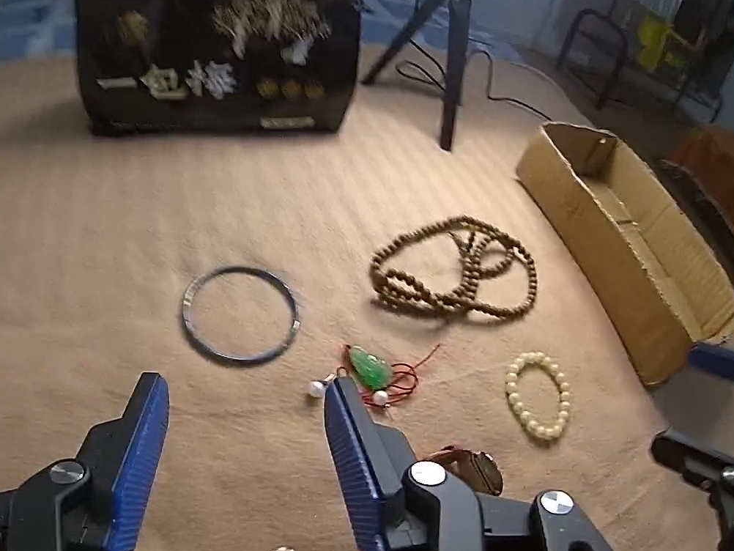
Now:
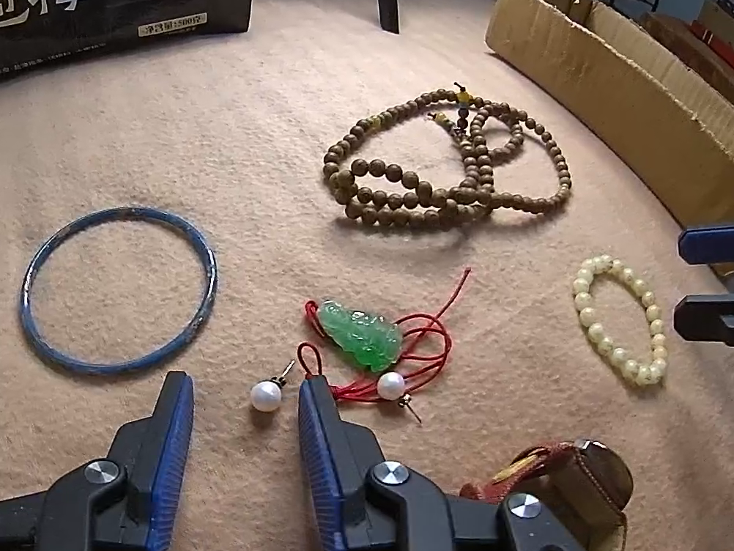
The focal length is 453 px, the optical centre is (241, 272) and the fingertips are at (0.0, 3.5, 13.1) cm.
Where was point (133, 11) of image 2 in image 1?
[261, 107]
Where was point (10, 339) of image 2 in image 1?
[174, 332]
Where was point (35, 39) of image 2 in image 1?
[186, 112]
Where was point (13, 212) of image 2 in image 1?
[174, 250]
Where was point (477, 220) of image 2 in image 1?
[456, 316]
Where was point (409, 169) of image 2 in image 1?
[421, 277]
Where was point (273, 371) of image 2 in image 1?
[321, 377]
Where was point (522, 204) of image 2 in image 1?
[490, 310]
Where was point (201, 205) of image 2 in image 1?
[295, 274]
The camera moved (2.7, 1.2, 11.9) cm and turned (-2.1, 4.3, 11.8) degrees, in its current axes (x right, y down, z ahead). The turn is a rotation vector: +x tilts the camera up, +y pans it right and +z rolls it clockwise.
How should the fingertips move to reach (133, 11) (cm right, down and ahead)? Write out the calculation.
In image 1: (261, 107)
Lens distortion: too large to triangulate
Estimated depth ~ 24.2 cm
Right of the camera ~ -6.7 cm
Down from the camera ~ -16.3 cm
Offset = (right, down, depth) - fingertips = (-6.7, -16.3, 24.2) - (0.0, 3.5, 13.1) = (-6.7, -19.8, 11.1) cm
Would closing now pinch that exact spot? no
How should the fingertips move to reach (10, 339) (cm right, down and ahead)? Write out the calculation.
In image 1: (174, 332)
Lens distortion: too large to triangulate
Estimated depth ~ 13.6 cm
Right of the camera ~ -7.7 cm
Down from the camera ~ 2.2 cm
Offset = (right, down, depth) - fingertips = (-7.7, 2.2, 13.6) - (0.0, 3.5, 13.1) = (-7.7, -1.3, 0.5) cm
Would closing now pinch that exact spot? no
